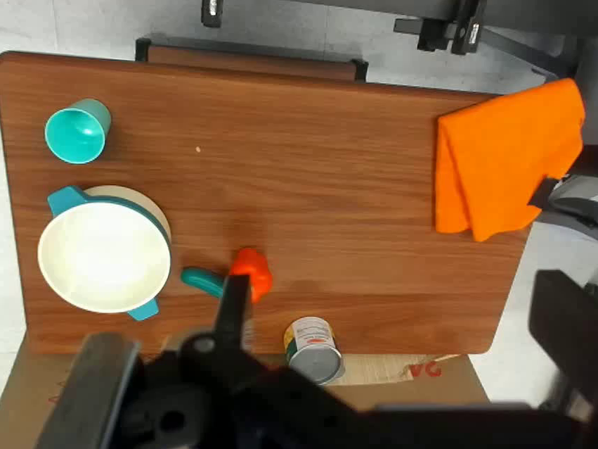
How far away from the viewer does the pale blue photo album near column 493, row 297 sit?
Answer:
I can't tell, because I don't see any pale blue photo album.
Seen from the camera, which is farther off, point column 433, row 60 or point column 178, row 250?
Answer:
Seen from the camera, of point column 433, row 60 and point column 178, row 250 the further one is point column 433, row 60.
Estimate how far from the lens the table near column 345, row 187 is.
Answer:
From the lens, the table near column 345, row 187 is about 572 millimetres away.
